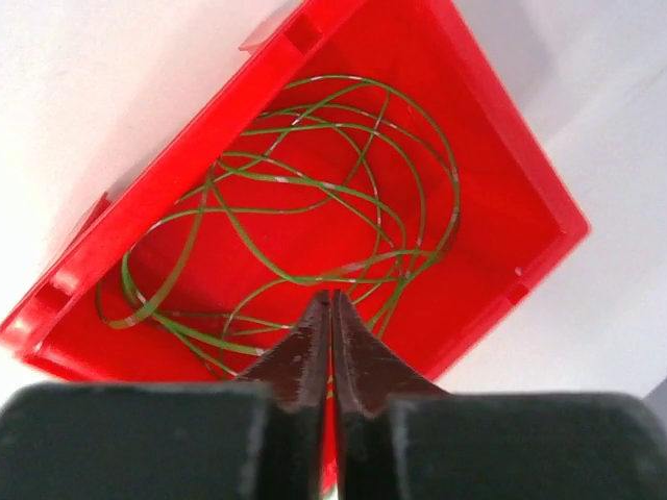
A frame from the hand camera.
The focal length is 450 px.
depth of the red plastic bin at [505, 182]
Give it in mm. Format: JSON
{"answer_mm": 156}
As seen in the photo, which lies farther from the camera: the point at [363, 267] or the point at [474, 317]? Format: JSON
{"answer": "point at [363, 267]"}
What's the depth to the point at [174, 211]? Give it in mm. Format: JSON
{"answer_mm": 183}
What's the depth of the point at [97, 122] in this frame? Give it in mm. Format: JSON
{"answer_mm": 164}
